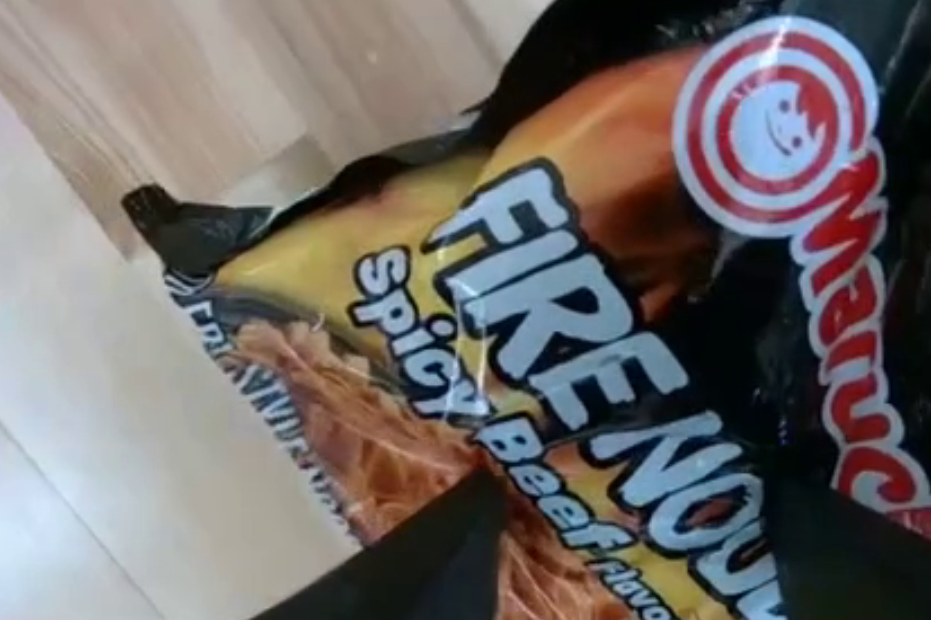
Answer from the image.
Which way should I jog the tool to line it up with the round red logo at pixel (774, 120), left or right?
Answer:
Right.
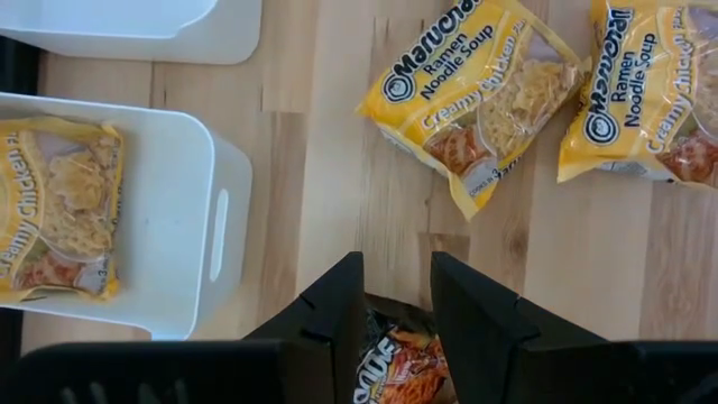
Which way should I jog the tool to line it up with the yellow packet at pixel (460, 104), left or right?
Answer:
Right.
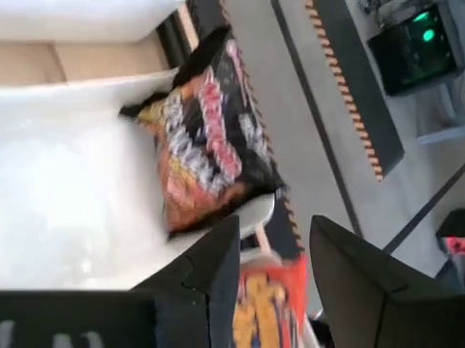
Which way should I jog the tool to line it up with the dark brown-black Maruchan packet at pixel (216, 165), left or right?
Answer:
Left.
